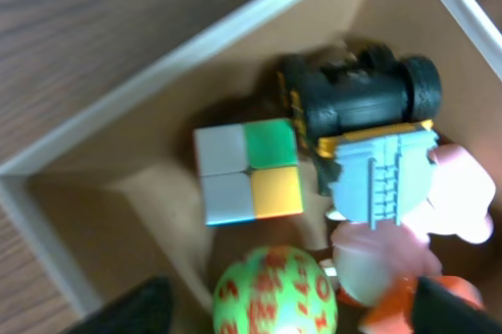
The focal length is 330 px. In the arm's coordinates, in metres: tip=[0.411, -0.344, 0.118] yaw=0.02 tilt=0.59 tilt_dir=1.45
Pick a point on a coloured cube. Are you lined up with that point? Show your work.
Coloured cube: at (250, 170)
Going straight down, the gripper lands at: (273, 266)
Error right in the picture ≈ -0.011 m
Error up in the picture ≈ 0.045 m
Picture right, in the arm's axes = (cos(yaw), sin(yaw)) = (cos(0.02), sin(0.02)) = (1.000, 0.020)
Picture up, in the arm's axes = (-sin(yaw), cos(yaw)) = (-0.020, 1.000)
Move = error right × picture right + error up × picture up = -0.011 × (1.000, 0.020) + 0.045 × (-0.020, 1.000) = (-0.012, 0.045) m
Target = tip + move = (0.411, -0.344) + (-0.012, 0.045) = (0.399, -0.299) m
Length of the move = √((-0.012)² + 0.045²) = 0.047 m
Lined up (within 0.02 m)? 0.047 ≥ 0.02, so no
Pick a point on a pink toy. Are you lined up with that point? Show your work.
Pink toy: at (457, 191)
Going straight down, the gripper lands at: (273, 266)
Error right in the picture ≈ 0.090 m
Error up in the picture ≈ 0.035 m
Picture right, in the arm's axes = (cos(yaw), sin(yaw)) = (cos(0.02), sin(0.02)) = (1.000, 0.020)
Picture up, in the arm's axes = (-sin(yaw), cos(yaw)) = (-0.020, 1.000)
Move = error right × picture right + error up × picture up = 0.090 × (1.000, 0.020) + 0.035 × (-0.020, 1.000) = (0.089, 0.037) m
Target = tip + move = (0.411, -0.344) + (0.089, 0.037) = (0.500, -0.307) m
Length of the move = √(0.089² + 0.037²) = 0.096 m
Lined up (within 0.02 m)? 0.096 ≥ 0.02, so no
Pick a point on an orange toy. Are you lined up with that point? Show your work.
Orange toy: at (391, 319)
Going straight down, the gripper lands at: (273, 266)
Error right in the picture ≈ 0.057 m
Error up in the picture ≈ -0.025 m
Picture right, in the arm's axes = (cos(yaw), sin(yaw)) = (cos(0.02), sin(0.02)) = (1.000, 0.020)
Picture up, in the arm's axes = (-sin(yaw), cos(yaw)) = (-0.020, 1.000)
Move = error right × picture right + error up × picture up = 0.057 × (1.000, 0.020) + (-0.025) × (-0.020, 1.000) = (0.058, -0.024) m
Target = tip + move = (0.411, -0.344) + (0.058, -0.024) = (0.469, -0.368) m
Length of the move = √(0.058² + (-0.024)²) = 0.063 m
Lined up (within 0.02 m)? 0.063 ≥ 0.02, so no
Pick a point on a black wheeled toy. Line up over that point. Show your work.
Black wheeled toy: at (365, 90)
Going straight down, the gripper lands at: (273, 266)
Error right in the picture ≈ 0.039 m
Error up in the picture ≈ 0.077 m
Picture right, in the arm's axes = (cos(yaw), sin(yaw)) = (cos(0.02), sin(0.02)) = (1.000, 0.020)
Picture up, in the arm's axes = (-sin(yaw), cos(yaw)) = (-0.020, 1.000)
Move = error right × picture right + error up × picture up = 0.039 × (1.000, 0.020) + 0.077 × (-0.020, 1.000) = (0.037, 0.078) m
Target = tip + move = (0.411, -0.344) + (0.037, 0.078) = (0.448, -0.266) m
Length of the move = √(0.037² + 0.078²) = 0.086 m
Already lined up (within 0.02 m)? 0.086 ≥ 0.02, so no
